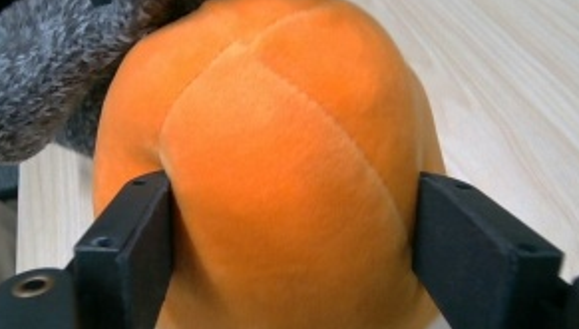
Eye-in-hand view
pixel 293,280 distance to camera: 0.09 meters
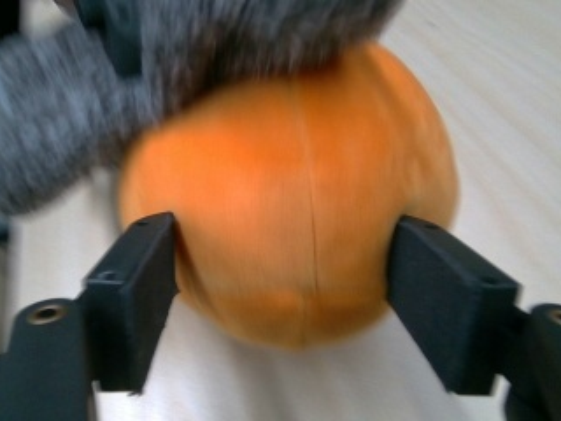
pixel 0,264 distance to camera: 0.28 meters
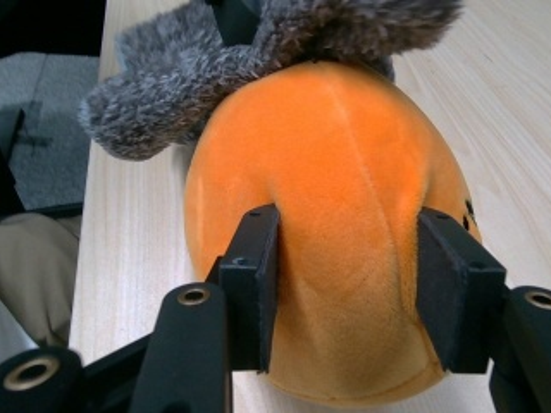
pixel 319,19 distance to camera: 0.11 meters
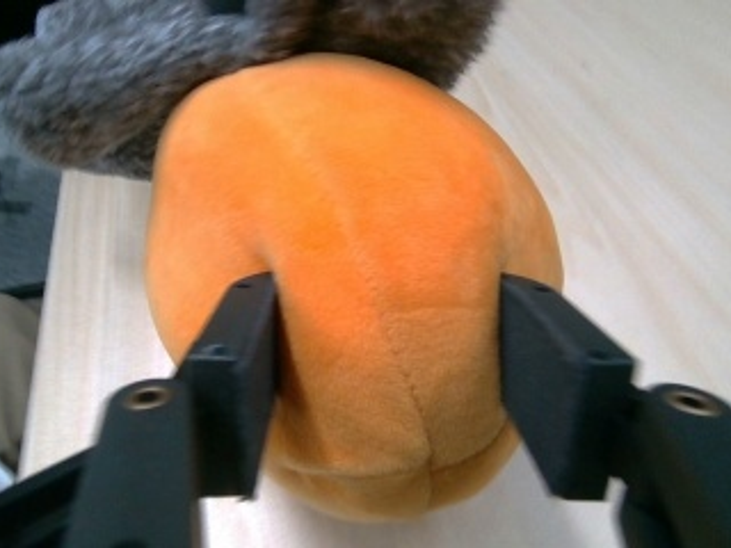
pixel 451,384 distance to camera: 0.09 meters
